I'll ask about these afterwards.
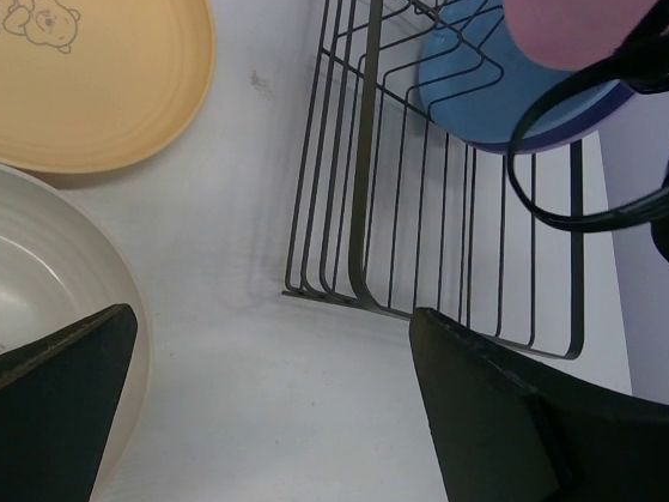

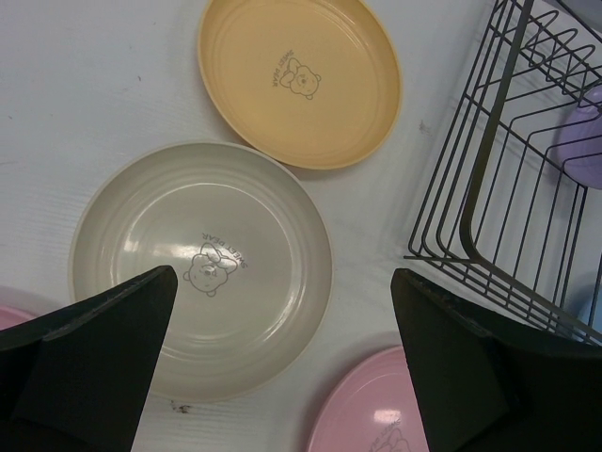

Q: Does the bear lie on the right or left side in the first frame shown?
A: left
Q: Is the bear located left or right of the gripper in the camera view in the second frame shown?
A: left
